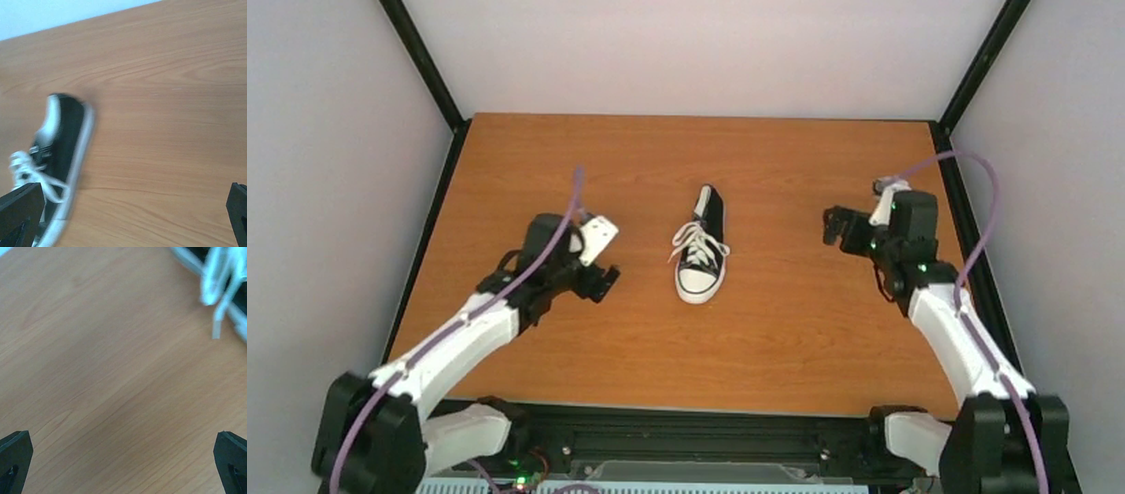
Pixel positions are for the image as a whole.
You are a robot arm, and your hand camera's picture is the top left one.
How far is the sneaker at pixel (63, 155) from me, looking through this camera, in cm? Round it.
30
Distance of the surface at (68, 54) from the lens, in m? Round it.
0.46
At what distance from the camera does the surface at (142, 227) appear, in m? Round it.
0.24
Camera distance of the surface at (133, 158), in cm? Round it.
28
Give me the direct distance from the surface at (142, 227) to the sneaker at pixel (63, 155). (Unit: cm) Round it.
15
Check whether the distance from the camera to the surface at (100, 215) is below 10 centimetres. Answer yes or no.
No.
